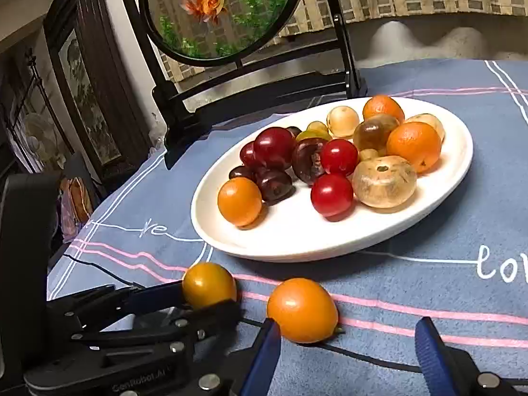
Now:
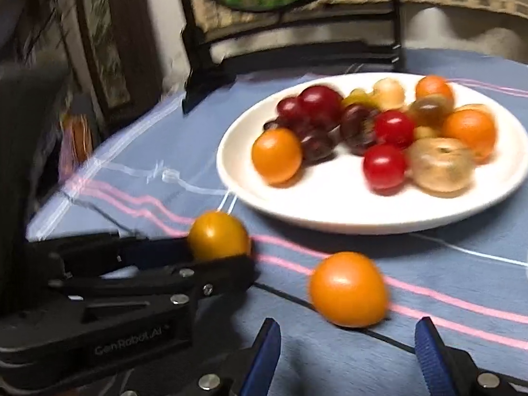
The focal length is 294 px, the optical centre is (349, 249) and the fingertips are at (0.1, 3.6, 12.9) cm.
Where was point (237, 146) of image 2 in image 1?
[208, 196]
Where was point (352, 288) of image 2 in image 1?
[301, 309]
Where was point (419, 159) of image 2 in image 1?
[360, 181]
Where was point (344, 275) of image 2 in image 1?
[293, 298]
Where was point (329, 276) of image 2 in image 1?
[281, 301]
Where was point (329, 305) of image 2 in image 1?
[285, 326]
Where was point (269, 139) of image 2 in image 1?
[230, 187]
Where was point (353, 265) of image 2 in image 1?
[300, 288]
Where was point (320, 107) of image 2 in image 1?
[273, 149]
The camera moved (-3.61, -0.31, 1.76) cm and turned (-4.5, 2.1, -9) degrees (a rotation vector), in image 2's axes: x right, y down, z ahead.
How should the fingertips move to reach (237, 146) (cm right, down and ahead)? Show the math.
Match in image 1: (208, 196)
Lens distortion: too large to triangulate
Estimated depth ≈ 23.0 cm
Right of the camera ≈ -9.7 cm
Down from the camera ≈ -8.9 cm
From the fingertips = (right, down, depth) - fingertips = (-9.7, -8.9, 23.0) - (0.1, 3.6, 12.9) = (-9.8, -12.5, 10.1) cm
Between the fingers? no
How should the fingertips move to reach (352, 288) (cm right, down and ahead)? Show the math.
Match in image 1: (301, 309)
Lens distortion: small
Corrected for the turn = (301, 309) rotated by (4.5, -2.1, 9) degrees = (284, 277)
Disparity in x = 284 - 352 = -68 px
Pixels from centre = 284 - 349 = -65 px
Depth = (focal length * move right - pixels from centre * move ahead) / disparity = (294 * (-3.61) - (-65) * 1.76) / (-68) = (-1061.34 - (-114.4)) / (-68) = -946.94 / (-68) = 13.9 cm
Right of the camera = (x - centre x) * depth / focal length = (352 - 349) * 13.9 / 294 = 0.1 cm
Down from the camera = (y - centre y) * depth / focal length = (288 - 249) * 13.9 / 294 = 1.8 cm
From the fingertips = (right, down, depth) - fingertips = (0.1, 1.8, 13.9) - (0.1, 3.6, 12.9) = (0.0, -1.8, 1.0) cm
Between the fingers? maybe
